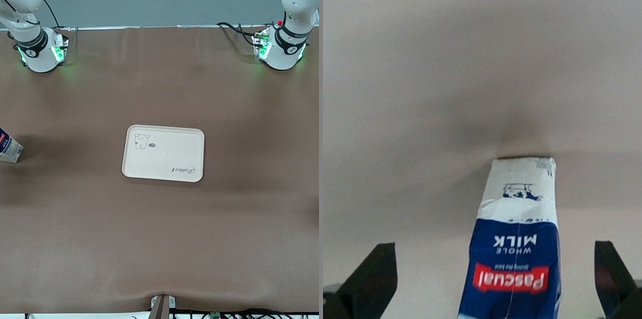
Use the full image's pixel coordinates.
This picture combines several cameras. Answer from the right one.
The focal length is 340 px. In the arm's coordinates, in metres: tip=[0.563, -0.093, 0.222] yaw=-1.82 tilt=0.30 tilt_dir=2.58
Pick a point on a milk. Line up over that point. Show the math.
Milk: pixel (515, 263)
Going straight down, the gripper lands at: (524, 101)
Offset right in the picture ≈ 0.006 m (measured in the arm's xy plane; from this camera angle, the point appears left of the landing spot)
Offset up in the picture ≈ -0.063 m
Picture right, in the arm's axes = (cos(yaw), sin(yaw)) = (cos(-1.82), sin(-1.82)) = (-0.247, -0.969)
Picture up, in the arm's axes = (-sin(yaw), cos(yaw)) = (0.969, -0.247)
Move = offset right × picture right + offset up × picture up = 0.006 × (-0.247, -0.969) + (-0.063) × (0.969, -0.247) = (-0.063, 0.010) m
New position = tip + move = (0.563, -0.093) + (-0.063, 0.010) = (0.500, -0.083) m
Distance to move = √((-0.063)² + 0.010²) = 0.064 m
Already lined up (within 0.02 m)? 0.064 ≥ 0.02, so no
